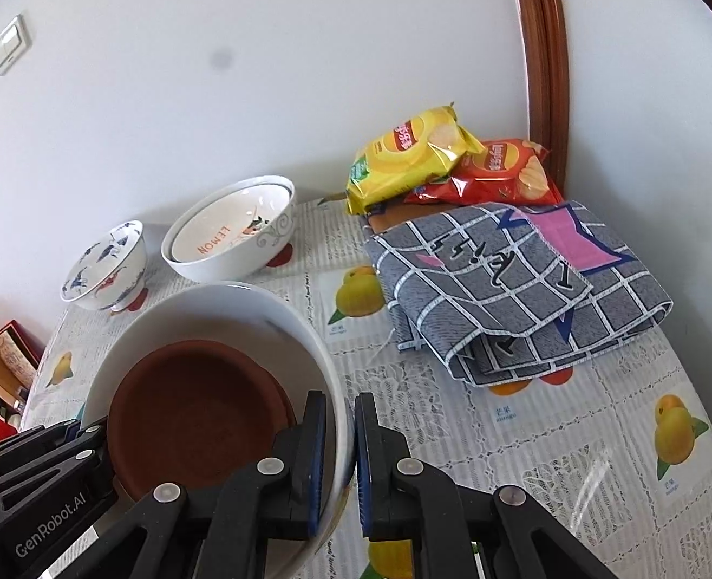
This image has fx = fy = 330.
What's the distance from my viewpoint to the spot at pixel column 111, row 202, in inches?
18.1

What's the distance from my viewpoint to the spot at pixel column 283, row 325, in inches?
4.8

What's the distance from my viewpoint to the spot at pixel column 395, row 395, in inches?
10.3

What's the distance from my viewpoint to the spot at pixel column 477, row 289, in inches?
11.0

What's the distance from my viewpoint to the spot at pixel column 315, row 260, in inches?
16.0

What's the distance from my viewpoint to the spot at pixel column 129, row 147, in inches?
16.2

